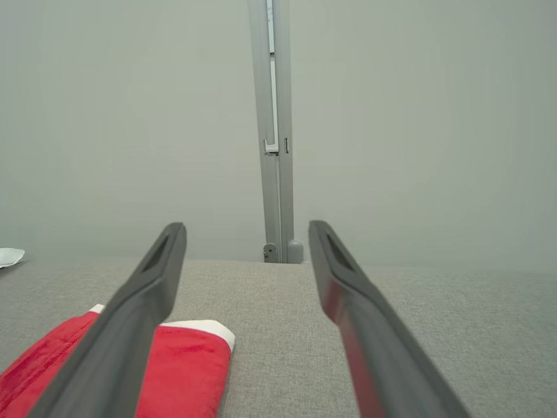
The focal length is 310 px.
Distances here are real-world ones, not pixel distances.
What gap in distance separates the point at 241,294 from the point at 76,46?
66.5 centimetres

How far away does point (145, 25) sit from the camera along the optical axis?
603mm

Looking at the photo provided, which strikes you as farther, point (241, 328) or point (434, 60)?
point (434, 60)

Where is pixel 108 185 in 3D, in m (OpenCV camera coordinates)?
(-0.421, -0.057, 0.713)

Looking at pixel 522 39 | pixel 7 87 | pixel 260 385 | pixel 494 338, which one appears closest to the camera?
pixel 260 385

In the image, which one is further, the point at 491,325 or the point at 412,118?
the point at 412,118

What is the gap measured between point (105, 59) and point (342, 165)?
1.863 feet

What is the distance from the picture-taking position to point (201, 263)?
0.45m

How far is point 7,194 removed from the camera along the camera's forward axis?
2.418 feet

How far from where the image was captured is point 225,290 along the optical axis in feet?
1.23

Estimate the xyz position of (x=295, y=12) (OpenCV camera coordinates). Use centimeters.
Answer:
(3.1, -37.7, 58.9)

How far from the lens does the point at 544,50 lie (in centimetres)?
57.2

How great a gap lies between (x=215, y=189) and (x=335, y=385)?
51.6 centimetres

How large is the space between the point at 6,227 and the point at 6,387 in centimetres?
83.5

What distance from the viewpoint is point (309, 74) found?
0.62 metres

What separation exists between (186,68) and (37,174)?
0.48 meters

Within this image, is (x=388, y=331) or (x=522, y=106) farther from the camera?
(x=522, y=106)

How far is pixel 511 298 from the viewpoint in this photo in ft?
1.21

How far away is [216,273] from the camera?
1.360 feet

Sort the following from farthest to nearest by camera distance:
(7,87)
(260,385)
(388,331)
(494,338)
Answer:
(7,87)
(494,338)
(260,385)
(388,331)

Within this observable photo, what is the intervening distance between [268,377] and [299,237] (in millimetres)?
465

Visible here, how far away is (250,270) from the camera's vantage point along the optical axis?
421 mm

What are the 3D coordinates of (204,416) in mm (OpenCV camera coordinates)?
(-50, 141, 203)
